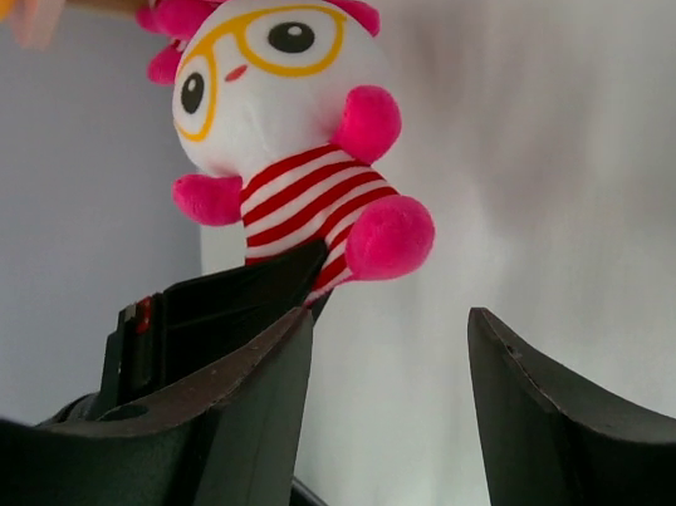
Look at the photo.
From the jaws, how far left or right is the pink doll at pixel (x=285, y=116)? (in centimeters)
It comes to 5.1 cm to the left.
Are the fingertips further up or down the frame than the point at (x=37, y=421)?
The fingertips are further up in the frame.
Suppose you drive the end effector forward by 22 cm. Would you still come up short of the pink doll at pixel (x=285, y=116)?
no
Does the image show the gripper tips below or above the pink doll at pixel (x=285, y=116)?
In the image, the gripper tips are below the pink doll at pixel (x=285, y=116).
